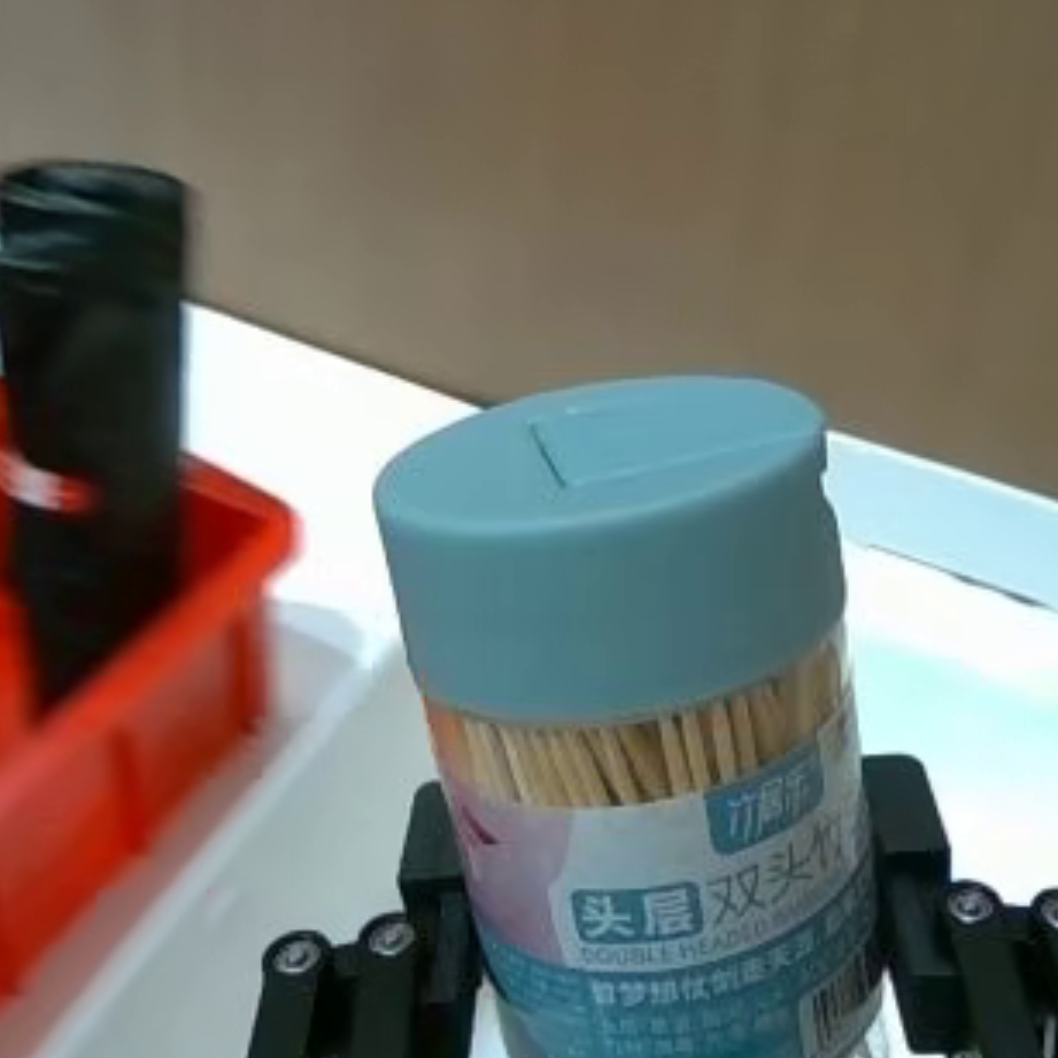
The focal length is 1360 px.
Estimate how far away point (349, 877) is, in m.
0.27
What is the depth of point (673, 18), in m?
0.42
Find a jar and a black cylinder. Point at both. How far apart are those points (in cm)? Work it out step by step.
Jar: at (615, 556), depth ≈ 11.2 cm
Black cylinder: at (84, 273), depth ≈ 30.5 cm
Gap in the image plane ≈ 13.0 cm
Depth gap = 30.5 − 11.2 = 19.3 cm
Total distance = √(gap in the image plane² + depth gap²) = √(13.0² + 19.3²) = 23.3 cm
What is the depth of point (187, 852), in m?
0.36
